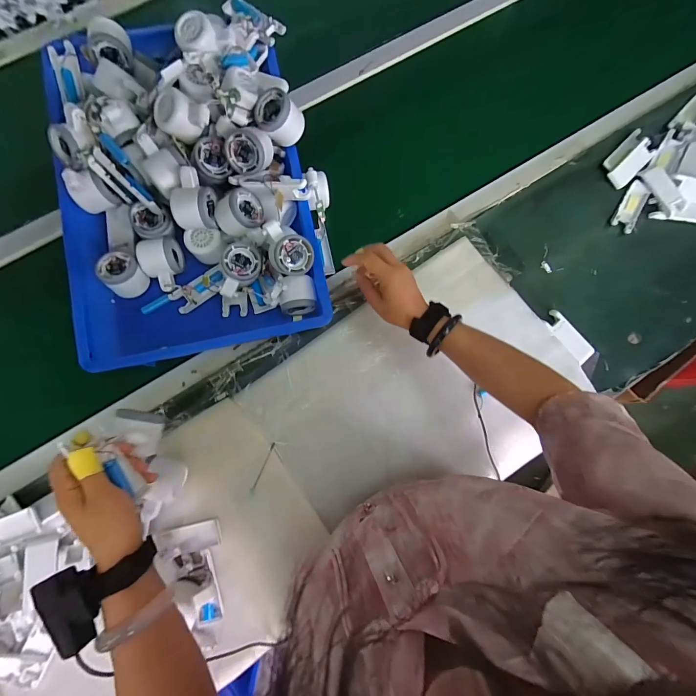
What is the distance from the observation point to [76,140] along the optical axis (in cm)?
47.2

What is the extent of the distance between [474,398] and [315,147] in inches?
25.41

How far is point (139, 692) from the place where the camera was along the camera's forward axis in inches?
12.17

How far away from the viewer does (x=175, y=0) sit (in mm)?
637

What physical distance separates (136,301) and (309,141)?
51.9 centimetres

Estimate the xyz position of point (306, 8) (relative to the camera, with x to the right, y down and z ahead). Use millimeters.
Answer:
(-82, -670, 651)

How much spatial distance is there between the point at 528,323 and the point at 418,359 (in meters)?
0.201

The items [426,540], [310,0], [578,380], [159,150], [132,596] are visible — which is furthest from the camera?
[310,0]

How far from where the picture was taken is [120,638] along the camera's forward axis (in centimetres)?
31.2

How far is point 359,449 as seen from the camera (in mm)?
564

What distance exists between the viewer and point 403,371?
559mm

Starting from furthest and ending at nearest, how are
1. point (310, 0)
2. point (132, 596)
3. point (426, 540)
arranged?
point (310, 0), point (132, 596), point (426, 540)

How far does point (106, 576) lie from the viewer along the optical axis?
1.038 ft

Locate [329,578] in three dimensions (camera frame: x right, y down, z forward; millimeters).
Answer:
(-18, 221, 315)

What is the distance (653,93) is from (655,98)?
1.6cm

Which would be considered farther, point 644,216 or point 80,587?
point 644,216

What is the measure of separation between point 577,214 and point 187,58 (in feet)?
2.325

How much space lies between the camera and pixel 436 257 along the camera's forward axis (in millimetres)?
590

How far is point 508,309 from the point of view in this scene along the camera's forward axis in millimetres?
565

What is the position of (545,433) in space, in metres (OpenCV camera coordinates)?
(0.222, 0.096, 0.370)

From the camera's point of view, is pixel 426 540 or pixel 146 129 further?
pixel 146 129

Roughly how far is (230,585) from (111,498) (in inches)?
10.66

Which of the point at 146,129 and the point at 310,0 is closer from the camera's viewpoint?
the point at 146,129
